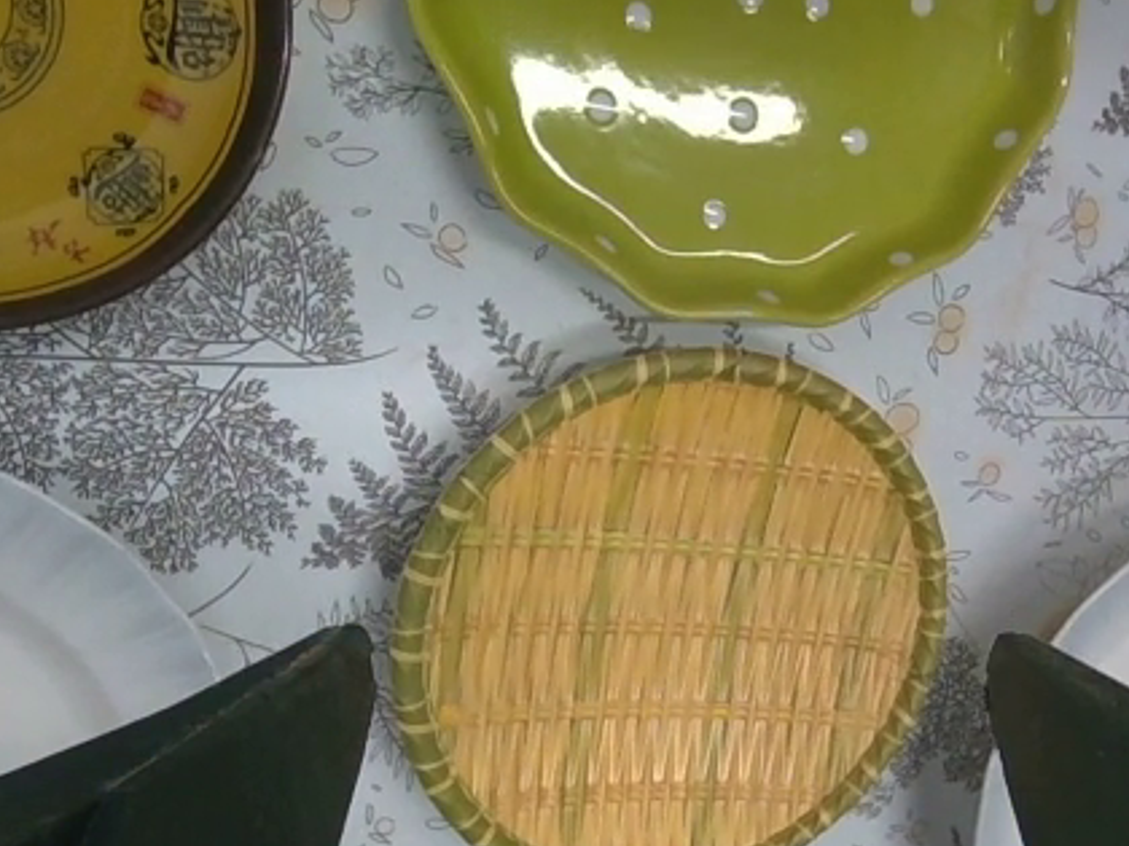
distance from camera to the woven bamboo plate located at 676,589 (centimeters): 33
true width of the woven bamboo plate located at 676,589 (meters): 0.17
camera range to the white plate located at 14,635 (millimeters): 264
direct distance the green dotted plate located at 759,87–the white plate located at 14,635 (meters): 0.25
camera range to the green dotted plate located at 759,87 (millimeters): 295
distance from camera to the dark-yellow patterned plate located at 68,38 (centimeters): 24
